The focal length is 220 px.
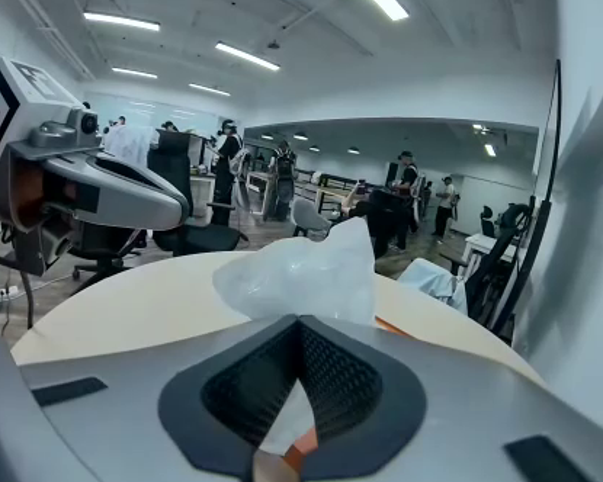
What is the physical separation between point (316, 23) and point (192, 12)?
7.324ft

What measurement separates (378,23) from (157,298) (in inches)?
153.77

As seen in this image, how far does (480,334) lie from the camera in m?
0.480

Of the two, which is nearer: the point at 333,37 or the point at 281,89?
the point at 333,37

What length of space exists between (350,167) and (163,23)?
5.215m

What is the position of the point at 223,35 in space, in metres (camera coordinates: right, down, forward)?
(-1.609, -4.016, 3.044)

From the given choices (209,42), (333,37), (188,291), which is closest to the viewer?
(188,291)

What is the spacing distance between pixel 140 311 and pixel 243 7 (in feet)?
14.039

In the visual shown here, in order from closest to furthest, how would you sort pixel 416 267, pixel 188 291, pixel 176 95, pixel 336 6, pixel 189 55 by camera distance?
pixel 188 291 → pixel 416 267 → pixel 336 6 → pixel 189 55 → pixel 176 95

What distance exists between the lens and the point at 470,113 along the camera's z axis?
203.3cm

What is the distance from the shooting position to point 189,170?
1.552 m

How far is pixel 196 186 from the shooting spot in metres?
2.651

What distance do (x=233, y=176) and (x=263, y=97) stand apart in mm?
3934

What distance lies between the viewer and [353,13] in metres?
2.002

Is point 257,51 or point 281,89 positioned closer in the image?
point 257,51

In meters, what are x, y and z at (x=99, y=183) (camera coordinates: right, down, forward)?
(-0.129, -0.031, 0.107)

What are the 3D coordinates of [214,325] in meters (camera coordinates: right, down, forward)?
(-0.170, 0.171, 0.413)

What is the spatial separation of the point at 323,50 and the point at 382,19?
155.8 cm

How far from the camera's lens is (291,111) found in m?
4.553

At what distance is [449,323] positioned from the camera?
1.734 feet

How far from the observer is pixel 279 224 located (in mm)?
4160

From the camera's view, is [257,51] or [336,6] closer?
[336,6]

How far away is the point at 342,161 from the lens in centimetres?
502.2
